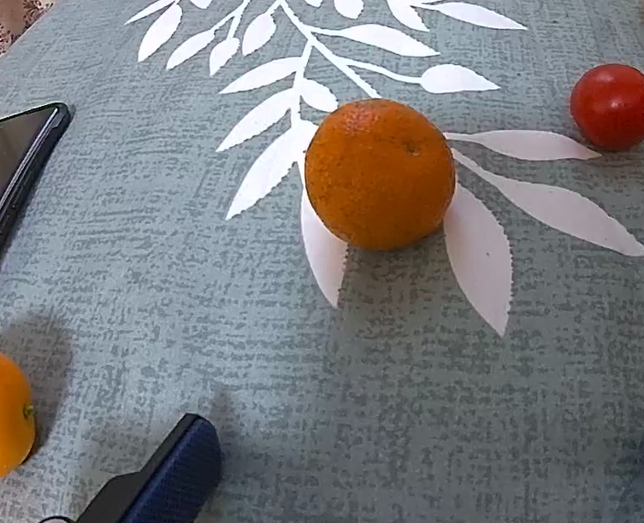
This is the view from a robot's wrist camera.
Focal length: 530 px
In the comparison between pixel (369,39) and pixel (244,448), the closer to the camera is pixel (244,448).
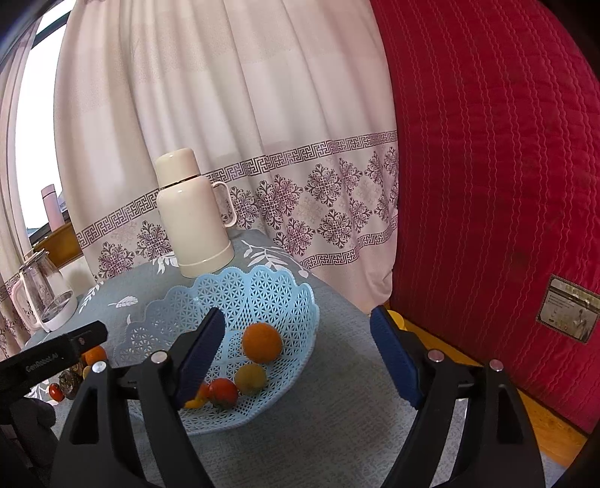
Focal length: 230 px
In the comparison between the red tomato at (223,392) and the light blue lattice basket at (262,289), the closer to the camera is the red tomato.
